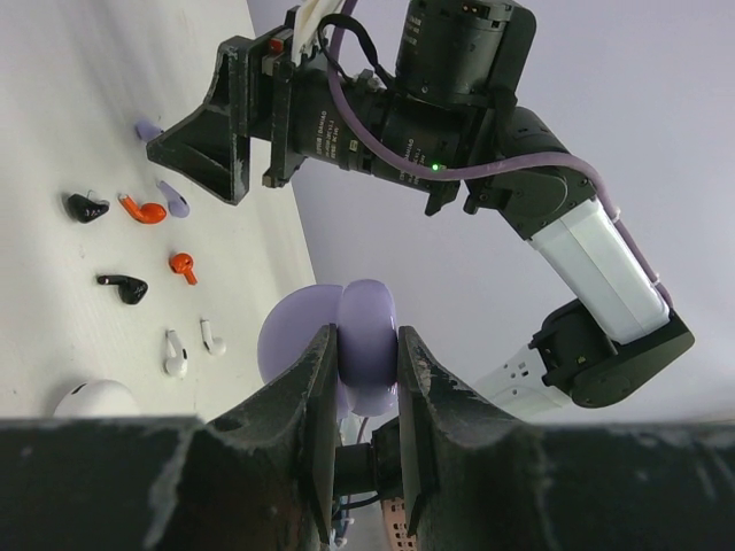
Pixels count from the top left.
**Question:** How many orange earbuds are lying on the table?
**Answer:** Two

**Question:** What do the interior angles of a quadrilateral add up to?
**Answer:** They add up to 360 degrees.

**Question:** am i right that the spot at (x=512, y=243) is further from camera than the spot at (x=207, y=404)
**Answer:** Yes

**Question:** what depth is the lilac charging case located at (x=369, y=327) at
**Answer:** About 14.1 centimeters

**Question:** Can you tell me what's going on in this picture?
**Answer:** A gripper holds a rounded lilac case above a pale table scattered with colourful earbuds, while another robot arm reaches in from the right.

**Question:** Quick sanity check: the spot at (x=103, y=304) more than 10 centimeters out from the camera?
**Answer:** Yes

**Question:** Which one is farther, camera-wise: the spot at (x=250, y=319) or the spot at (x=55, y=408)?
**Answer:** The spot at (x=250, y=319)

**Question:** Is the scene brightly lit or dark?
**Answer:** Fairly bright, with soft light

